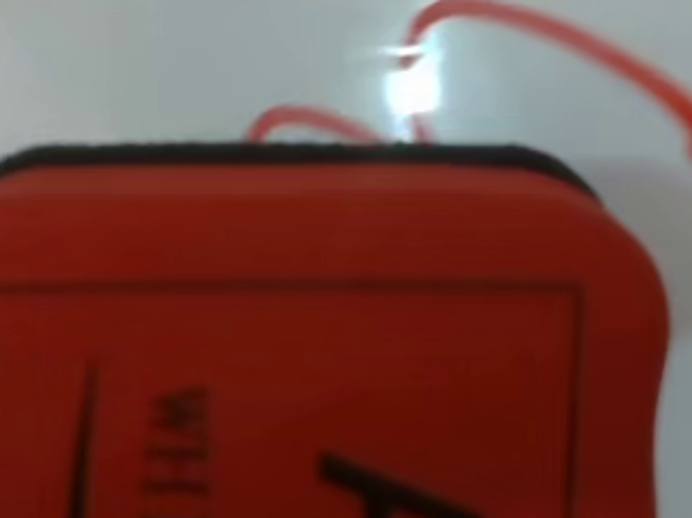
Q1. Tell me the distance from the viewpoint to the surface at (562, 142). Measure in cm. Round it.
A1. Approx. 21 cm

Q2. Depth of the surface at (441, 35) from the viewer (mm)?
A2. Approx. 208 mm

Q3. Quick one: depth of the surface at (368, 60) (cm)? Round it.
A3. Approx. 21 cm

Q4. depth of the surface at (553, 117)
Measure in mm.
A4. Approx. 210 mm

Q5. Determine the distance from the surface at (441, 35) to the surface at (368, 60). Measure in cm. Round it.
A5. Approx. 1 cm

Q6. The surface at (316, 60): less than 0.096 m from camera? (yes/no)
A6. No

